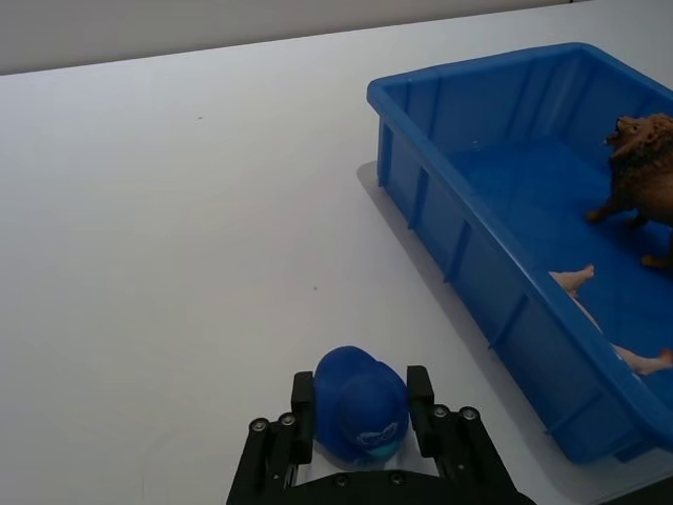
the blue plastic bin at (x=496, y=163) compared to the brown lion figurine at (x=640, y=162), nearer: The brown lion figurine
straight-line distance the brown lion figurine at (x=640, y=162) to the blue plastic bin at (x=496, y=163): 9.3 centimeters
